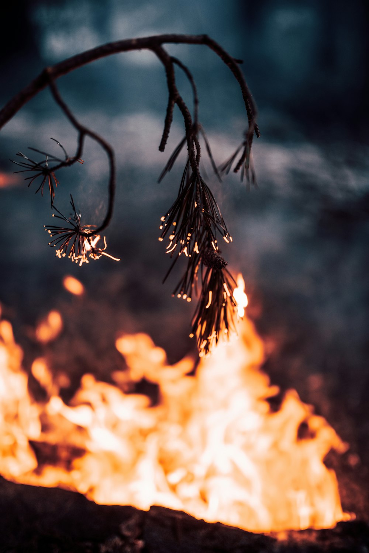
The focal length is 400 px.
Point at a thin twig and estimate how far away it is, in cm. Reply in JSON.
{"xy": [79, 149], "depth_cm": 27.8}
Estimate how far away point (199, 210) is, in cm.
36.1
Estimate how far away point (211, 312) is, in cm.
38.2
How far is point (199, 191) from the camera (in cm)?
35.9
